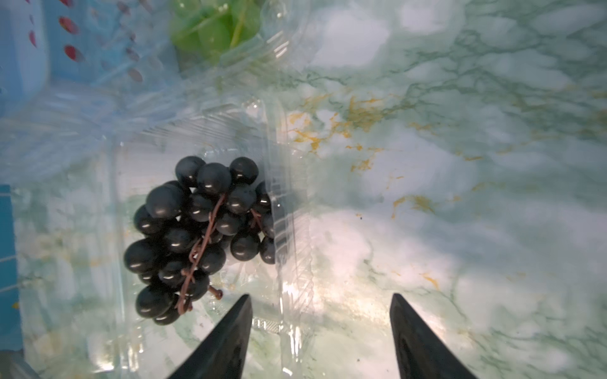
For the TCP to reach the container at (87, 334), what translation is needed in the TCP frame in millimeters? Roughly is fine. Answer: The fingertips need to go 293mm to the left, 192mm down and 98mm forward.
